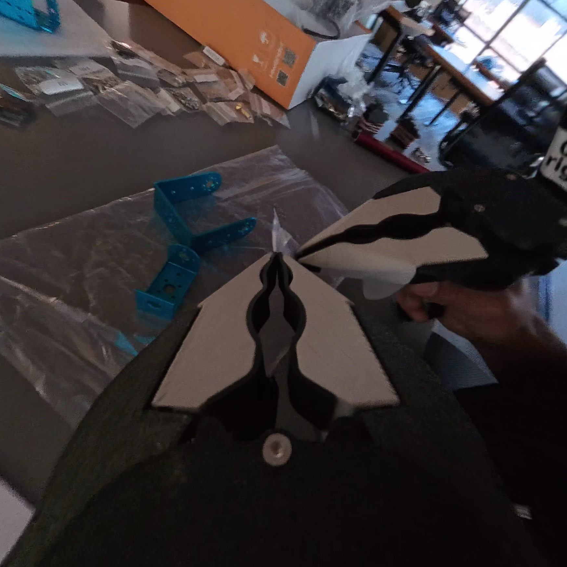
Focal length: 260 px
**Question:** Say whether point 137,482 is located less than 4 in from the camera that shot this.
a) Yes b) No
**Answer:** a

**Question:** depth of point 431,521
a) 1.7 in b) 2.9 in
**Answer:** a

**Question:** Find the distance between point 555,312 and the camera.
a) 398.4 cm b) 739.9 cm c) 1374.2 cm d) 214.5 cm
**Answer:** d

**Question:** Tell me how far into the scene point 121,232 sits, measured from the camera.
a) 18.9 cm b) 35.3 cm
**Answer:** a

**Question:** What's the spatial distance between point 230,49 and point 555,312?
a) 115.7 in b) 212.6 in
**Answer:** a

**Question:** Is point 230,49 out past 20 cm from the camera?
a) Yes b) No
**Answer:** a

